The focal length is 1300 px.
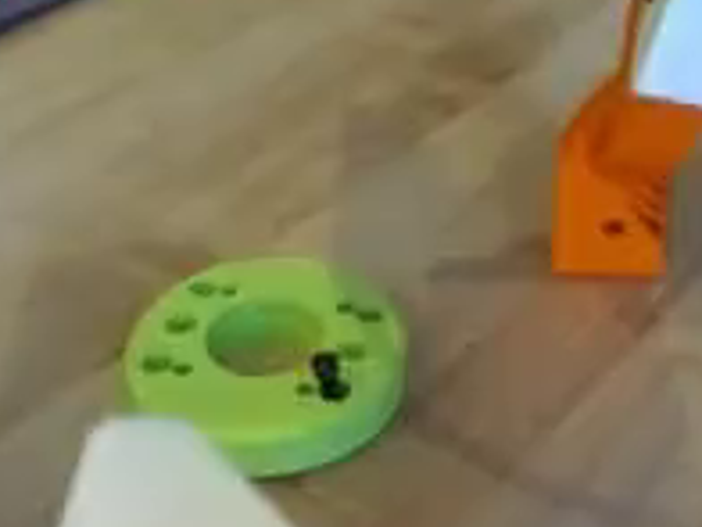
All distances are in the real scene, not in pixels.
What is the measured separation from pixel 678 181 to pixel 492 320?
4.56 inches

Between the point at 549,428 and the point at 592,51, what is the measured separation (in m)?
0.25

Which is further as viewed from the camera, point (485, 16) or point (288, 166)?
point (485, 16)

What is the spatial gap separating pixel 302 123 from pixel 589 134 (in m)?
0.16

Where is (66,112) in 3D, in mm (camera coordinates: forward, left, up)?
(576, 123, 65)

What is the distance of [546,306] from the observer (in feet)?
1.49

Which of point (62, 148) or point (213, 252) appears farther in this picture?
point (62, 148)

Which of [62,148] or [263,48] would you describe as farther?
[263,48]

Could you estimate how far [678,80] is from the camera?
372mm

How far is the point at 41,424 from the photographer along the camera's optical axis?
1.382 ft

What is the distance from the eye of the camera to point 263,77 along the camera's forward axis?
0.59 m

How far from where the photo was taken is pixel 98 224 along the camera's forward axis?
50.7 cm

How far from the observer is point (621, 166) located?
43.2 cm

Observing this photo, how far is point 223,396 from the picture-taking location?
39.8 centimetres

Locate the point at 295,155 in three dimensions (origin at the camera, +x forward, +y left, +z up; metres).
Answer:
(0.540, 0.022, 0.044)

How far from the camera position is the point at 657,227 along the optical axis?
0.46 m

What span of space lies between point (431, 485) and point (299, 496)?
4.0cm

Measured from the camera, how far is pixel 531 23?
62.5cm

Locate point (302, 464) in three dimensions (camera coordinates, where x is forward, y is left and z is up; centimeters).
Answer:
(39.3, 1.4, -6.0)

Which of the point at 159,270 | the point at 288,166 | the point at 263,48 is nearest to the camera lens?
the point at 159,270

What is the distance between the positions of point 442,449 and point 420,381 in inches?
1.23

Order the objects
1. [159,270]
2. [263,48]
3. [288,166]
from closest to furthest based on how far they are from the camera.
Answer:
[159,270] → [288,166] → [263,48]

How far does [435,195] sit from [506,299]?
70 mm
